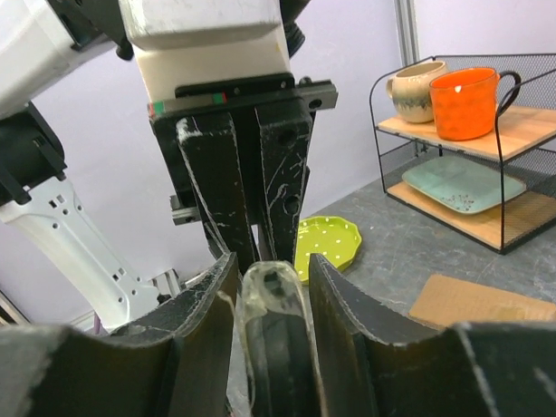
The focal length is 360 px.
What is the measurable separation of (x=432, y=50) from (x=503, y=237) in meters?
0.501

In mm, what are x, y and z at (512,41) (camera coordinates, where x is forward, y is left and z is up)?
(652, -435, 309)

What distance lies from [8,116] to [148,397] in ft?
1.305

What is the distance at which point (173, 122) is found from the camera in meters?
0.136

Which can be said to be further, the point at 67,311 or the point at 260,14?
the point at 67,311

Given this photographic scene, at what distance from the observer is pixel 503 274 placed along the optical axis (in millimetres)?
512

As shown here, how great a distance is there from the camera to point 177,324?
0.266 feet

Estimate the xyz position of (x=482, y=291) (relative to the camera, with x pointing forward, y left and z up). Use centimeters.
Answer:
(27.9, -16.3, -6.6)

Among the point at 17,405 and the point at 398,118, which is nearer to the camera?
the point at 17,405

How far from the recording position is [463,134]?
0.528 meters

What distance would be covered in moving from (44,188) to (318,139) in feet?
1.986

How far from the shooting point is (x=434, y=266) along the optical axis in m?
0.564

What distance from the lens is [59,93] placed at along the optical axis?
59.9 centimetres

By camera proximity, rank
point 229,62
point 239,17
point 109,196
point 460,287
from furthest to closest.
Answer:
point 109,196 → point 460,287 → point 229,62 → point 239,17

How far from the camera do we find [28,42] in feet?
0.775

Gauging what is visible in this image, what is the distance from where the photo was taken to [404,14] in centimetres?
80.8

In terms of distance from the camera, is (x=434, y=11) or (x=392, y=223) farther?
(x=434, y=11)

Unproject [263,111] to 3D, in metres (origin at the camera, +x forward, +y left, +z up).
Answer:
(0.138, 0.005, 0.038)

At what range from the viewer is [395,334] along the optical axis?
2.90 inches

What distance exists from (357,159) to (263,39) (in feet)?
2.655

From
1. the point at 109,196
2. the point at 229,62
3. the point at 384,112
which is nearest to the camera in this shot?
the point at 229,62

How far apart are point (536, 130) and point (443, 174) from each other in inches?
9.42

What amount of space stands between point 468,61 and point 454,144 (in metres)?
0.199
